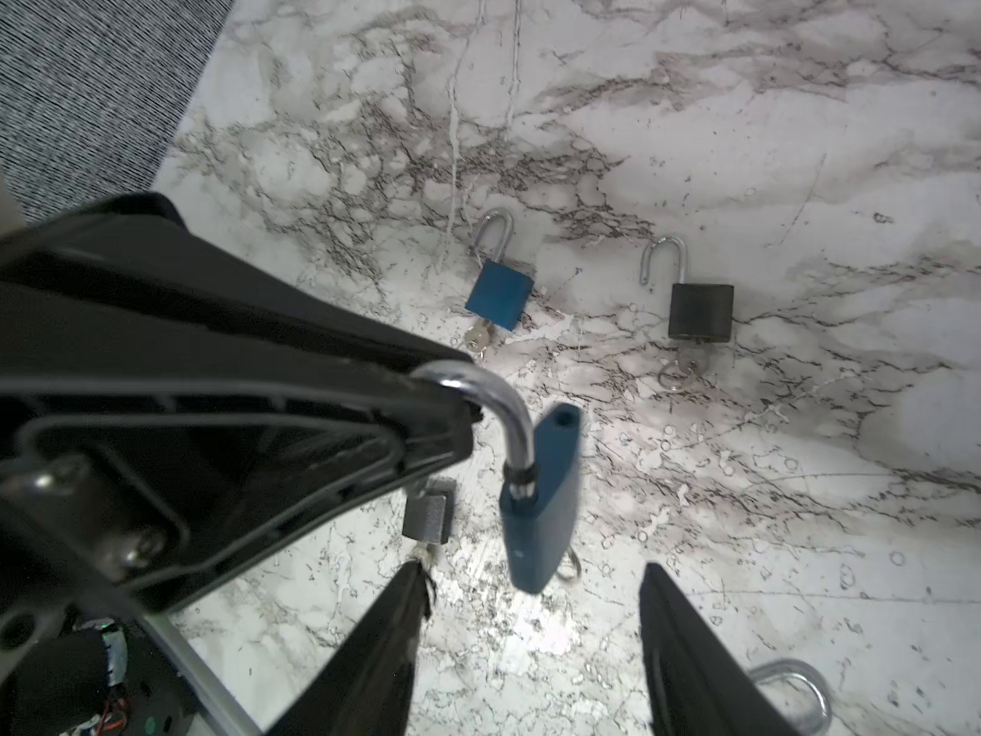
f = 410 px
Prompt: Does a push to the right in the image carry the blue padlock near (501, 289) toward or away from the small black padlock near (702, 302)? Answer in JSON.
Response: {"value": "toward"}

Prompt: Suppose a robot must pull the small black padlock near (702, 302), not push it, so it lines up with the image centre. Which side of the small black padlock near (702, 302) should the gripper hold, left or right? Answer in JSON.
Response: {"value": "left"}

